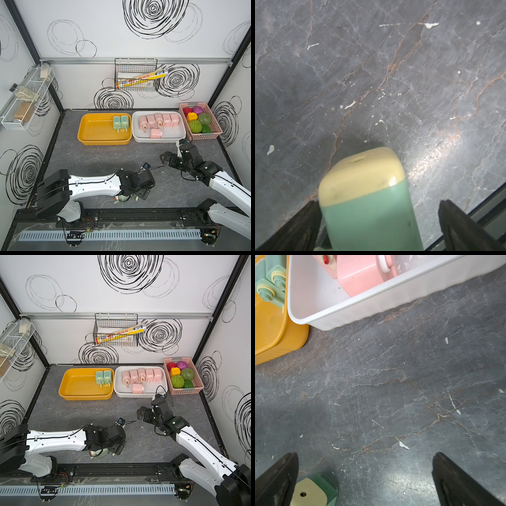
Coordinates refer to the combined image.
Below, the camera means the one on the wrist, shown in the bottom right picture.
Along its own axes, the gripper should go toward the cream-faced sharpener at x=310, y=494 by 83 millimeters to the left and 152 millimeters down.
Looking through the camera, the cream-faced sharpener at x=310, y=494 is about 212 millimeters away.
